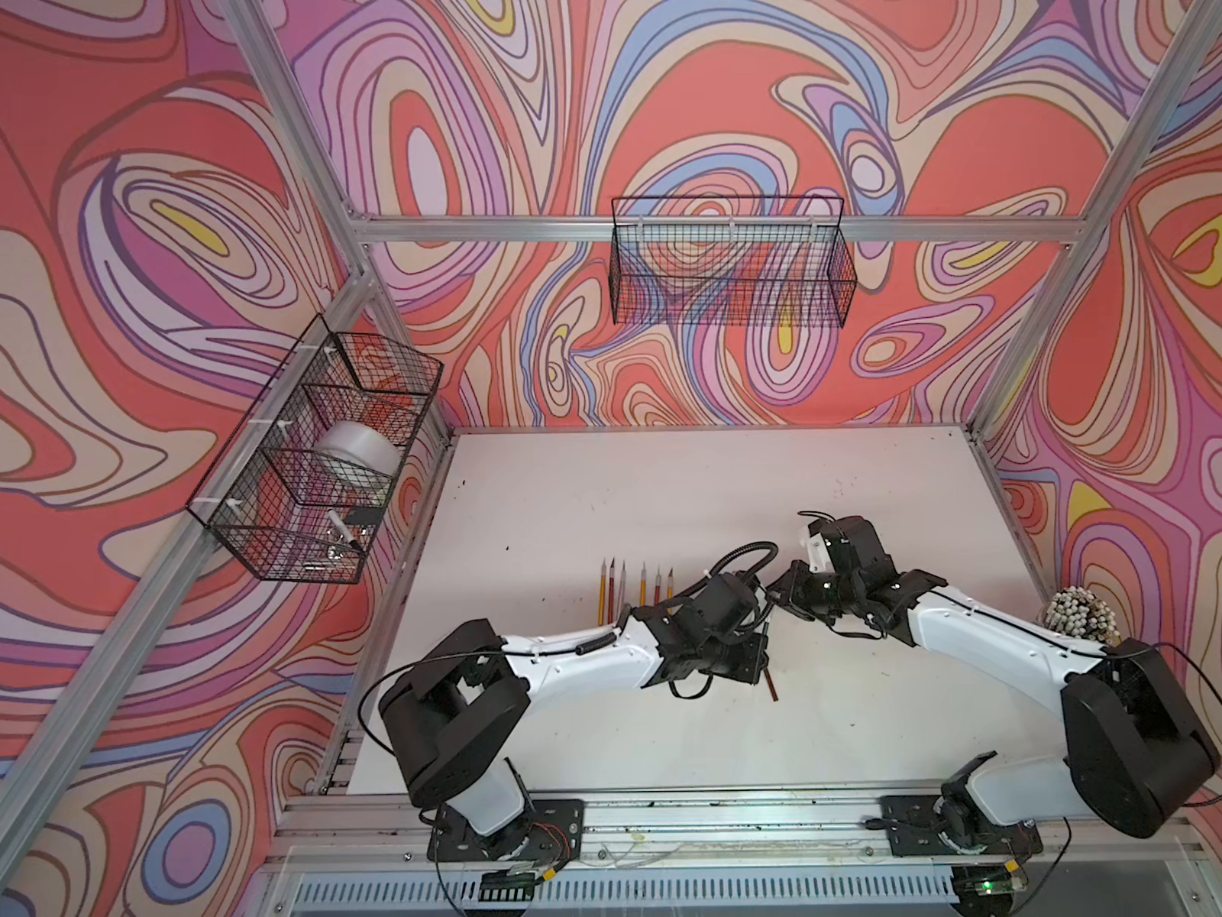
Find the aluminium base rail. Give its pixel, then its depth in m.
(787, 844), 0.741 m
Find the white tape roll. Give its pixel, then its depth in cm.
(355, 449), 75.7 cm
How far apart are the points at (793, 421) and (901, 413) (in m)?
0.243
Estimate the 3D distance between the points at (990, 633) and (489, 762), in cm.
46.8
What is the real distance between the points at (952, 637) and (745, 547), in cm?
23.8
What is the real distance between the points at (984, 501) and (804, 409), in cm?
40.6
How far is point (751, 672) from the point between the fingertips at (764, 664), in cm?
10.7
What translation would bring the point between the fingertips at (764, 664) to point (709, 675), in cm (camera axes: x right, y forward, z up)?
-8.6, -9.5, 1.6
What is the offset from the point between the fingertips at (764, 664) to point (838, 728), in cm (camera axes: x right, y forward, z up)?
11.2, 1.0, -10.0
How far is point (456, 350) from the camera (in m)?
1.112
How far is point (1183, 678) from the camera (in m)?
0.754
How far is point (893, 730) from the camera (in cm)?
84.6
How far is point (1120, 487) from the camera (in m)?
0.855
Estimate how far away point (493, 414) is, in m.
1.232
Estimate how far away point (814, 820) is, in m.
0.772
